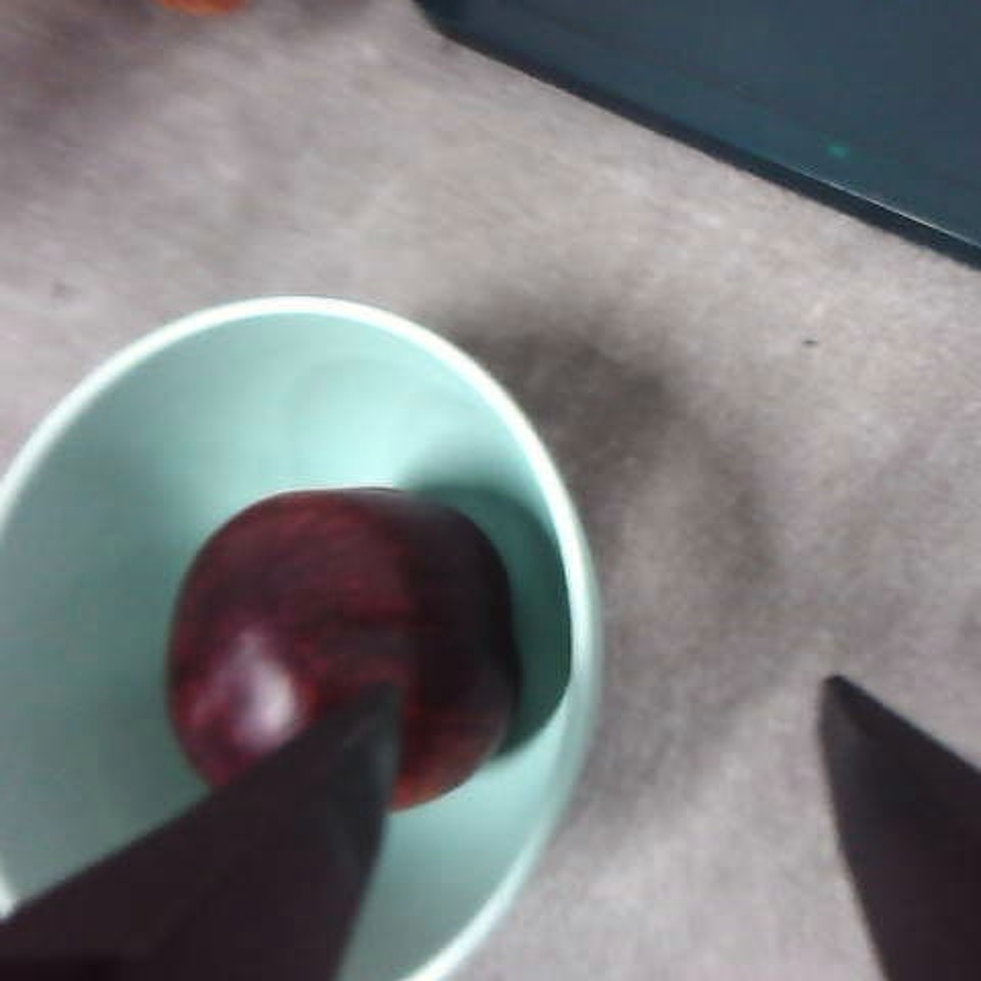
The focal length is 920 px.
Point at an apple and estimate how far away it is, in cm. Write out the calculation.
Location: (323, 593)
Edges: (174, 619), (518, 666)
Apparent size = √((518 - 174)² + (666 - 619)²) = 347 px
Real size ≈ 6.1 cm
Depth = focal length · real size / apparent size = 920 · 6.1 / 347 = 16.2 cm
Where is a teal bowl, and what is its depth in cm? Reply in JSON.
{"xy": [250, 399], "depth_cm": 17.6}
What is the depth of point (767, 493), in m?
0.188
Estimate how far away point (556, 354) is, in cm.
20.6
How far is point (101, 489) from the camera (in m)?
0.170
